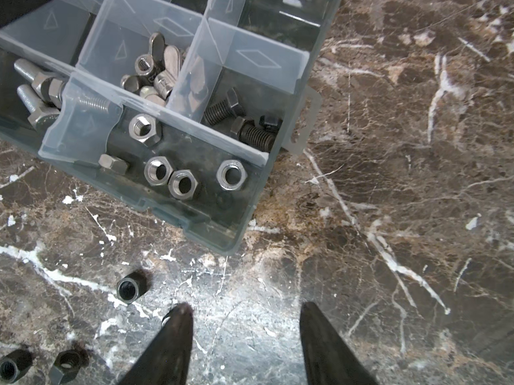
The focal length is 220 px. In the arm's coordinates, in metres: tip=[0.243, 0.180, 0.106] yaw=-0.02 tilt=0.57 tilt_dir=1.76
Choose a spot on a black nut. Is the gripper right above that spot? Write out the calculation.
Black nut: pixel (67, 365)
Spot straight below the gripper: (260, 262)
Gap right in the picture: about -0.172 m
Gap up in the picture: about -0.086 m
Picture right, in the arm's axes = (cos(yaw), sin(yaw)) = (cos(-0.02), sin(-0.02)) = (1.000, -0.020)
Picture up, in the arm's axes = (-sin(yaw), cos(yaw)) = (0.020, 1.000)
Move = gap right * picture right + gap up * picture up = -0.172 * (1.000, -0.020) + (-0.086) * (0.020, 1.000) = (-0.174, -0.083) m
New position = tip + move = (0.243, 0.180) + (-0.174, -0.083) = (0.069, 0.097) m
Length of the move = sqrt((-0.174)^2 + (-0.083)^2) = 0.193 m
Lined up (within 0.02 m)? 0.193 >= 0.02, so no
